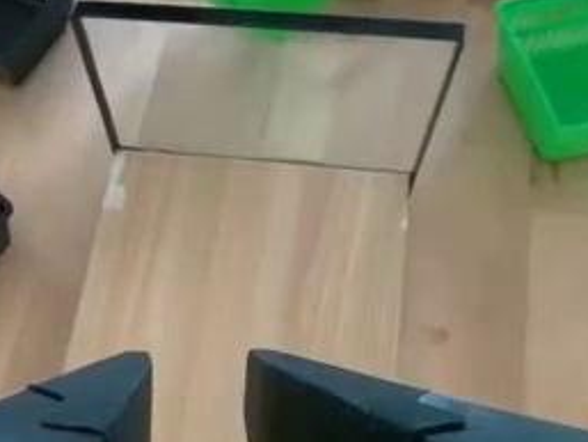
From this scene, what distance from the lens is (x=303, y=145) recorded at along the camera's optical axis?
1.788 feet

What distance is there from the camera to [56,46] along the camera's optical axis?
0.649 m

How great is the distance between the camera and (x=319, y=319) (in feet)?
1.618

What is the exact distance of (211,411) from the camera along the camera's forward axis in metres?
0.454

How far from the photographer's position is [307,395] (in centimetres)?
8.9

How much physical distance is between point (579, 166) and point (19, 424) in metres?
0.576

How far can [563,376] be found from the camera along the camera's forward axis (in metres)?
0.519

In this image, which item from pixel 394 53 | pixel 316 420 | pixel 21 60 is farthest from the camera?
pixel 21 60

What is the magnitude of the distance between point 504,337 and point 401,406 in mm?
473

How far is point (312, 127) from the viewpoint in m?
0.532

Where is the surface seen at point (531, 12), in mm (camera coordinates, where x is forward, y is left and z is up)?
(599, -167, 151)

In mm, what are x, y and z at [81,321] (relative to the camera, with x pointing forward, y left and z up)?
(466, 138, -65)

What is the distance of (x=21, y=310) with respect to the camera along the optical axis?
1.707 feet

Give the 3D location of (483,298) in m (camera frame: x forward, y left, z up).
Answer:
(0.542, -0.125, -0.054)

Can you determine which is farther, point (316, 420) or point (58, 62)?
point (58, 62)

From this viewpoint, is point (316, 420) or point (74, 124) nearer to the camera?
point (316, 420)

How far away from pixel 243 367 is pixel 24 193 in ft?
0.786

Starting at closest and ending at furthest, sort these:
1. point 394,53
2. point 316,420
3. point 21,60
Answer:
point 316,420
point 394,53
point 21,60

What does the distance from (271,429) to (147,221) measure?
0.441m

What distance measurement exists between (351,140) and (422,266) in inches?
3.97

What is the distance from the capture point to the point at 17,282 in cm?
53.1

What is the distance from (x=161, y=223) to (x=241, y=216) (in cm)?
5.7
